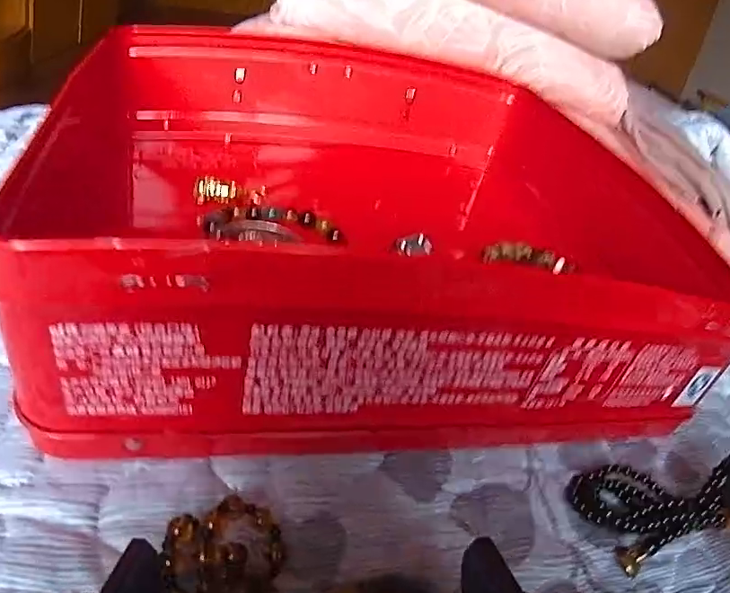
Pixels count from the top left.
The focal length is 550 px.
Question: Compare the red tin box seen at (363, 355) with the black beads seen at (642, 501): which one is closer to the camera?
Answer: red tin box

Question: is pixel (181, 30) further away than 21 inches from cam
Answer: No.

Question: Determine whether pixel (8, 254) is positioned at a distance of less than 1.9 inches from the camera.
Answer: No.

